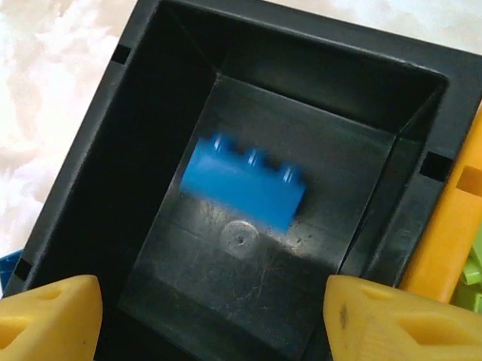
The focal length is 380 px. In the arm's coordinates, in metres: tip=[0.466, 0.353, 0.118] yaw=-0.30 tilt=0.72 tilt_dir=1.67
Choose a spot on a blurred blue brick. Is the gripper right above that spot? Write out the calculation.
Blurred blue brick: at (244, 180)
Where the gripper would land: (275, 263)
Gap right in the image ~ -0.009 m
Gap up in the image ~ 0.038 m
Image right, in the arm's axes = (cos(yaw), sin(yaw)) = (cos(-0.30), sin(-0.30)) = (0.955, -0.296)
Image up, in the arm's axes = (-sin(yaw), cos(yaw)) = (0.296, 0.955)
Move = gap right * image right + gap up * image up = -0.009 * (0.955, -0.296) + 0.038 * (0.296, 0.955) = (0.003, 0.039) m
New position = tip + move = (0.466, 0.353) + (0.003, 0.039) = (0.469, 0.392) m
Distance to move = sqrt(0.003**2 + 0.039**2) = 0.039 m
Lined up (within 0.02 m)? 0.039 >= 0.02, so no
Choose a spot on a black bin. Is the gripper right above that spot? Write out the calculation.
Black bin: at (155, 8)
Where the gripper would land: (275, 263)
Gap right in the image ~ -0.029 m
Gap up in the image ~ 0.098 m
Image right, in the arm's axes = (cos(yaw), sin(yaw)) = (cos(-0.30), sin(-0.30)) = (0.955, -0.296)
Image up, in the arm's axes = (-sin(yaw), cos(yaw)) = (0.296, 0.955)
Move = gap right * image right + gap up * image up = -0.029 * (0.955, -0.296) + 0.098 * (0.296, 0.955) = (0.001, 0.102) m
New position = tip + move = (0.466, 0.353) + (0.001, 0.102) = (0.467, 0.455) m
Distance to move = sqrt(0.001**2 + 0.102**2) = 0.102 m
Lined up (within 0.02 m)? 0.102 >= 0.02, so no
